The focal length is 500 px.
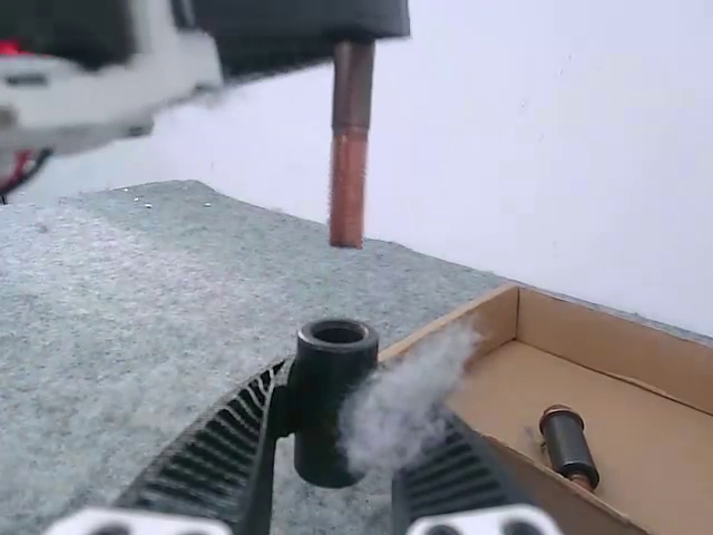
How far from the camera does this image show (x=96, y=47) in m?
0.065

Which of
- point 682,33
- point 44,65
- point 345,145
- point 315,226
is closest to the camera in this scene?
point 44,65

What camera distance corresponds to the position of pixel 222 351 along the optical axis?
306mm

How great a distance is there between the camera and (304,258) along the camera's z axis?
463mm

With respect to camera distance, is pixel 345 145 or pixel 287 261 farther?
pixel 287 261

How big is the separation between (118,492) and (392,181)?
1.198 feet

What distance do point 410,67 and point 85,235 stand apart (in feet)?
1.110

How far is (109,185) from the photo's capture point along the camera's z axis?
2.629ft

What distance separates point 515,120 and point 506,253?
11.4 cm

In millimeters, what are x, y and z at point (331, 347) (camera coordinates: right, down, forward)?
(-8, 17, 110)

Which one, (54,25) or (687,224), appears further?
(687,224)

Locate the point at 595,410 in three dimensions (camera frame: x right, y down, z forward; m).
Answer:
(0.125, 0.078, 0.276)

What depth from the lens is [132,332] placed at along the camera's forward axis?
1.051ft

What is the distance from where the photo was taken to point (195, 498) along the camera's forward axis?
78 mm

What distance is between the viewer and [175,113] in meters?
0.662

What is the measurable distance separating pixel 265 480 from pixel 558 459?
0.547ft

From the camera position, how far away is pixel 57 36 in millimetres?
62

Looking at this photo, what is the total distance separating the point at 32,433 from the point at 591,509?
23.7 cm

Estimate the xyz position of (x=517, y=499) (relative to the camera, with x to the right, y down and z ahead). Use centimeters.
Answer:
(2.3, 3.6, 7.9)

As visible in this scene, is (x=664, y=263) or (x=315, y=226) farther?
(x=315, y=226)

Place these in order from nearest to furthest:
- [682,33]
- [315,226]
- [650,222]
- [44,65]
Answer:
[44,65]
[682,33]
[650,222]
[315,226]

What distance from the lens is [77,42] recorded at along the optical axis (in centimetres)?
6.3
